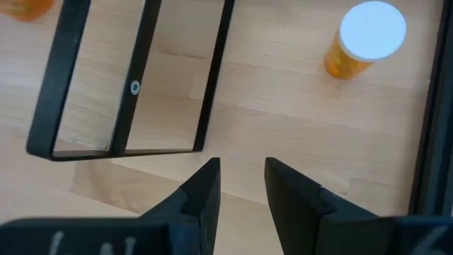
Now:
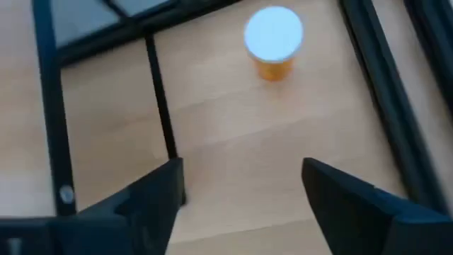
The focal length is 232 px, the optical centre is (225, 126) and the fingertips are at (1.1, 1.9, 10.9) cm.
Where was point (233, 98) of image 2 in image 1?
[288, 75]
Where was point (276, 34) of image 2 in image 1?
[374, 32]
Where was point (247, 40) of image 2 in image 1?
[342, 24]
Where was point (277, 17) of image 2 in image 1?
[385, 16]
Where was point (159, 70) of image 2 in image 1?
[230, 17]
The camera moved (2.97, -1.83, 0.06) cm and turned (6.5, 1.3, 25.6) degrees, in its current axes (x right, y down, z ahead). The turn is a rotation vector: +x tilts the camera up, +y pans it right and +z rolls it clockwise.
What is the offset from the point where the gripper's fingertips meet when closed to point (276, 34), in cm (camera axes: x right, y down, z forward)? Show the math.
In image 1: (374, 32)
Lens distortion: small
Corrected for the turn = (374, 32) rotated by (-6.5, -1.3, -25.6) degrees = (314, 12)
Disparity in x = 314 - 276 = 38 px
Pixels from centre = 314 - 225 = 89 px
Depth = (focal length × move right - pixels from centre × move ahead) / disparity = (232 × 2.97 - 89 × 0.06) / 38 = (689.04 - 5.34) / 38 = 683.7 / 38 = 18.0 cm
Right of the camera = (x - centre x) × depth / focal length = (276 - 225) × 18.0 / 232 = 4.0 cm
Down from the camera = (y - centre y) × depth / focal length = (34 - 126) × 18.0 / 232 = -7.1 cm
From the fingertips = (right, down, depth) - fingertips = (4.0, -7.1, 18.0) - (1.1, 1.9, 10.9) = (2.9, -9.0, 7.1) cm
Is that point where the fingertips would close? no
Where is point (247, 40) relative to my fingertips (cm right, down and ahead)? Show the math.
In image 1: (342, 24)
Lens distortion: small
Corrected for the turn = (342, 24) rotated by (-6.5, -1.3, -25.6) degrees = (283, 18)
Disparity in x = 283 - 247 = 36 px
Pixels from centre = 283 - 225 = 58 px
Depth = (focal length × move right - pixels from centre × move ahead) / disparity = (232 × 2.97 - 58 × 0.06) / 36 = (689.04 - 3.48) / 36 = 685.56 / 36 = 19.0 cm
Right of the camera = (x - centre x) × depth / focal length = (247 - 225) × 19.0 / 232 = 1.8 cm
Down from the camera = (y - centre y) × depth / focal length = (40 - 126) × 19.0 / 232 = -7.0 cm
From the fingertips = (right, down, depth) - fingertips = (1.8, -7.0, 19.0) - (1.1, 1.9, 10.9) = (0.7, -8.9, 8.1) cm
Is that point where the fingertips would close? no
